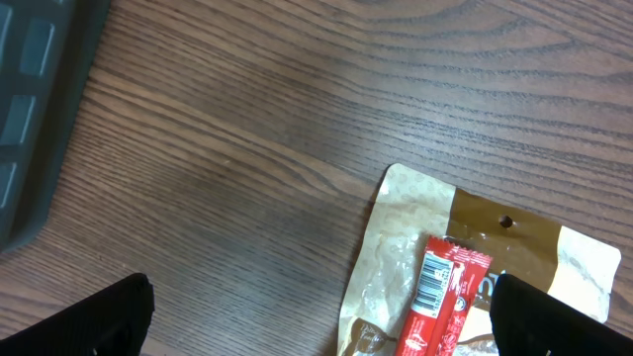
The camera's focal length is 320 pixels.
Suppose the red wrapper gets flicked horizontally so it crosses the whole picture before leaving. Does it go left or right?
Answer: left
Is it true that the red wrapper is anywhere but the right half of the image?
Answer: no
With col = 1 - int(2 * x / width), which index would the brown snack pouch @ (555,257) get, column 1 or column 0?
Answer: column 0
